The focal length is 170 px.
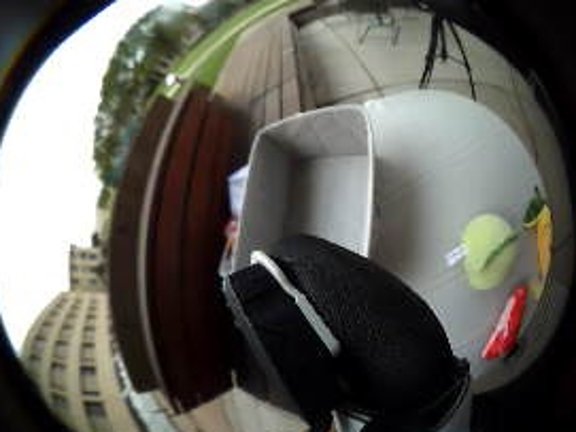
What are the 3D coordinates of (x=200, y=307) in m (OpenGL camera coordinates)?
(-0.496, -0.554, -0.811)

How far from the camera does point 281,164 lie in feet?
1.38

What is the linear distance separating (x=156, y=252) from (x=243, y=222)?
723 millimetres

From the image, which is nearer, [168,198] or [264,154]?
[264,154]

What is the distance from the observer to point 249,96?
1263mm

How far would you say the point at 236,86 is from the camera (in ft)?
4.80

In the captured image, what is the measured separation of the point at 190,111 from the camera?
0.96m

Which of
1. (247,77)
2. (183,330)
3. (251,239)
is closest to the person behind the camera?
(251,239)

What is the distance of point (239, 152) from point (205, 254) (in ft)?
2.54

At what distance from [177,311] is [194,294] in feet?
0.47

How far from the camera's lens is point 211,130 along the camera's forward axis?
3.564 feet

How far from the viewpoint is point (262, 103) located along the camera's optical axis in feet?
3.73

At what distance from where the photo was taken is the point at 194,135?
96.8cm

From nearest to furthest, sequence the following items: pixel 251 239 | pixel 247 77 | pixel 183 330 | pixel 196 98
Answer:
pixel 251 239 → pixel 183 330 → pixel 196 98 → pixel 247 77

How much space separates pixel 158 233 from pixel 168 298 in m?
0.37

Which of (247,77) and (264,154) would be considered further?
(247,77)

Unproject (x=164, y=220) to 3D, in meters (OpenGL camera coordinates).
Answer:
(-0.685, -0.029, -0.763)

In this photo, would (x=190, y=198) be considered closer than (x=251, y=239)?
No

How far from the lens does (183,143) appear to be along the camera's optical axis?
0.90m

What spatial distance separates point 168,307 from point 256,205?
32.58 inches

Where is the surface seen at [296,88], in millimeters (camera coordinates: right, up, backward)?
(92, 910, -991)

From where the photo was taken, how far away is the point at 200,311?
80.4 centimetres

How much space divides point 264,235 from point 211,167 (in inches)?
36.02
